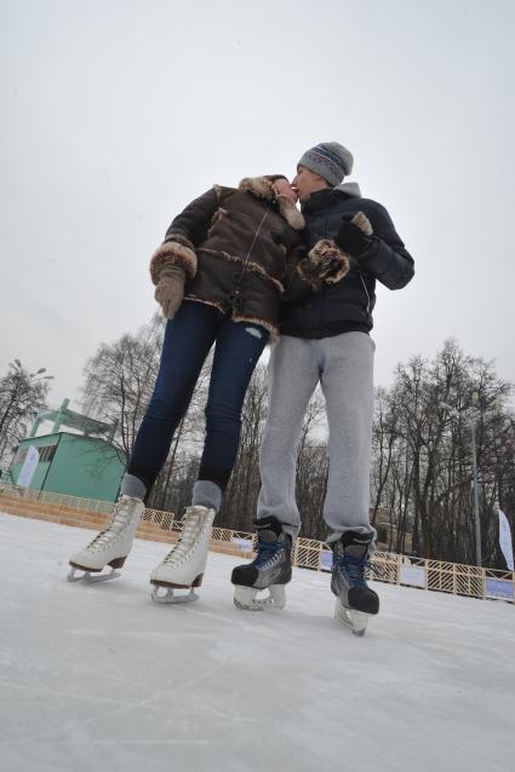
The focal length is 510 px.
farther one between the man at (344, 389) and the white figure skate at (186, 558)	The man
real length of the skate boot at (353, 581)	1.1 feet
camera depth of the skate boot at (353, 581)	5.3 feet
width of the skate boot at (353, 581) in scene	0.4 feet
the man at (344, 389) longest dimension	5.7 feet
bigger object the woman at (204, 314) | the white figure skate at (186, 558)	The woman
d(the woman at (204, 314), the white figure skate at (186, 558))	2.8 feet
